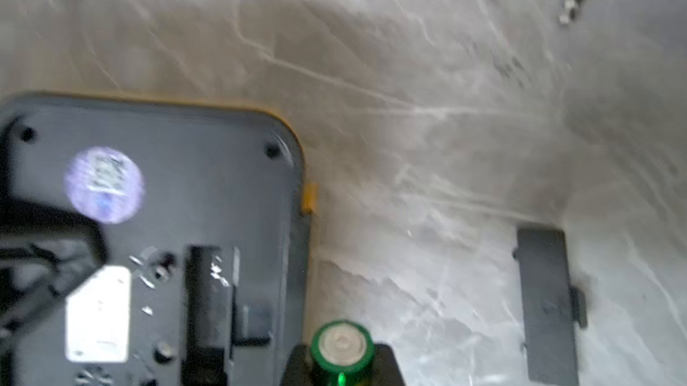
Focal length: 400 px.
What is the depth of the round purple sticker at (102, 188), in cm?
12.8
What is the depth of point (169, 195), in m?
0.135
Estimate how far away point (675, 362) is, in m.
0.148
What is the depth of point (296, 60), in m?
0.202
